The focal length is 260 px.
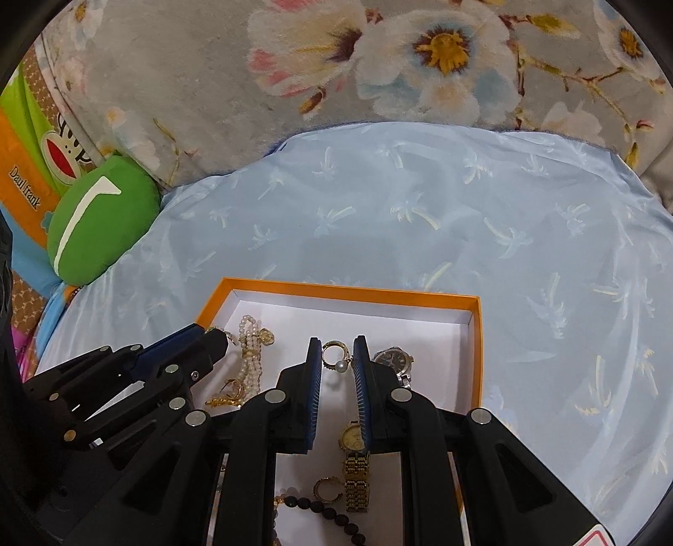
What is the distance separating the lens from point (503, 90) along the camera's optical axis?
0.217 m

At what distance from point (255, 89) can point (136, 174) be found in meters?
0.367

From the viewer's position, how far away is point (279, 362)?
0.184 m

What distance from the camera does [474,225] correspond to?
0.706 ft

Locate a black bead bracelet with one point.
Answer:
[332,514]

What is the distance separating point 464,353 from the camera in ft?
0.499

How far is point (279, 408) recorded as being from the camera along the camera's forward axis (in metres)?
0.073

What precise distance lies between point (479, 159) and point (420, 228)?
0.398ft

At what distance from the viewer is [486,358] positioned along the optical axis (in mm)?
149

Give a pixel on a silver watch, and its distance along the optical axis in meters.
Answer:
(393,358), 0.151 meters

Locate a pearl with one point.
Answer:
(336, 355)

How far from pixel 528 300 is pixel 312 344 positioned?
0.164 meters

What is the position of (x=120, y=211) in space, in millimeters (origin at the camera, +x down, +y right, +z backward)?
(-154, -466, -397)

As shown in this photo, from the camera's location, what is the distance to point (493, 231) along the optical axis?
206 mm

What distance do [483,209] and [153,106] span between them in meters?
0.535

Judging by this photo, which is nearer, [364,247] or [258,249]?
[364,247]

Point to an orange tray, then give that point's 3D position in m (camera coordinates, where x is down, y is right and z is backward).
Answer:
(345, 292), at (0.007, 0.005, -0.182)

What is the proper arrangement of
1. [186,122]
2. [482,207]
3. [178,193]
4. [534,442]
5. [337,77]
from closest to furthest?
[534,442] < [482,207] < [337,77] < [186,122] < [178,193]

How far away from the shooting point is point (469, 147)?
0.821 ft

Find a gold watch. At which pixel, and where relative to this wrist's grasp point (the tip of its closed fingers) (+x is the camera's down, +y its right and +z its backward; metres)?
(356,458), offset (0.060, 0.009, 0.009)

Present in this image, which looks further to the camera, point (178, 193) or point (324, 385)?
point (178, 193)

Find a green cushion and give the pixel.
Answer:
[97,222]

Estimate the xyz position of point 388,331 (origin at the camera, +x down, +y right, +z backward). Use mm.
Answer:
(34, 35, -180)
